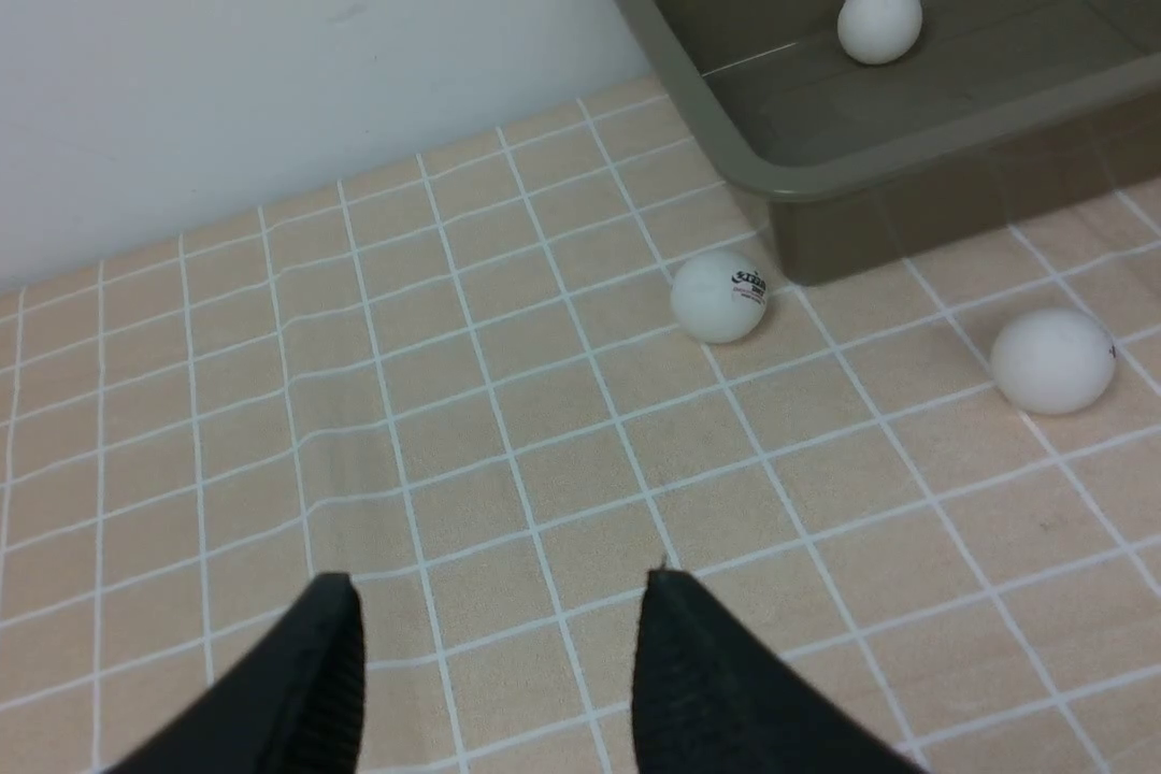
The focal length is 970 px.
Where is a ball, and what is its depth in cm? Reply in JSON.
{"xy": [1054, 356], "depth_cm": 34.4}
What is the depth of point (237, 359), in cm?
48.3
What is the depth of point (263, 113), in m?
0.523
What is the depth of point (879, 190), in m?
0.368
